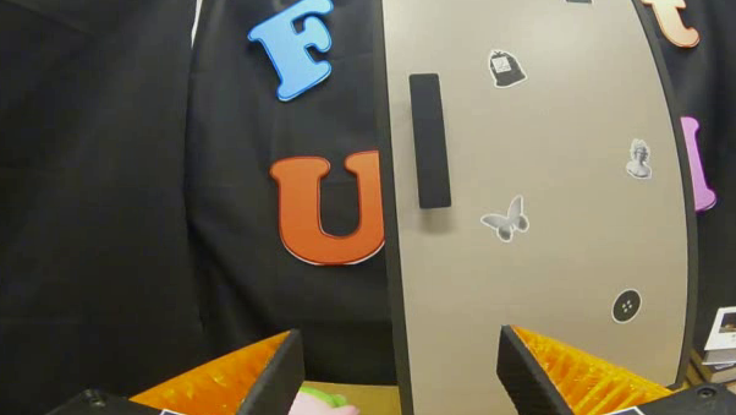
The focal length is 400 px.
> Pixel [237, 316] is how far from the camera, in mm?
975 mm
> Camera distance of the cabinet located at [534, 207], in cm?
37.3 cm
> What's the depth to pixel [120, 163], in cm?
81.3 cm
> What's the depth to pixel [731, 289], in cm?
63.9 cm
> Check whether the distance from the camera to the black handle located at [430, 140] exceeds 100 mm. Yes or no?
yes
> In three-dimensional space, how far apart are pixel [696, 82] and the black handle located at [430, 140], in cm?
93.4 cm
